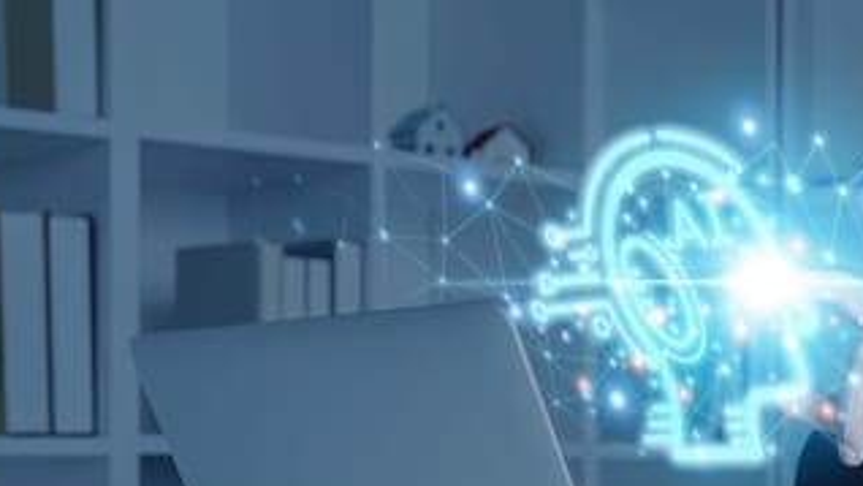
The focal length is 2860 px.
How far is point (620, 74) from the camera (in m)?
3.153
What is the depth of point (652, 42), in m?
3.145
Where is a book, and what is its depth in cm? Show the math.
Pixel: (71, 321)
Opposite edges: (69, 215), (74, 433)
Span in pixels = √((74 - 69)² + (433 - 215)²) = 218 px
Actual span ≈ 20.7 cm
Distance from the camera = focal length × actual span / span in pixels = 2860 × 20.7 / 218 = 271.6 cm
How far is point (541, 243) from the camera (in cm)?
327.6
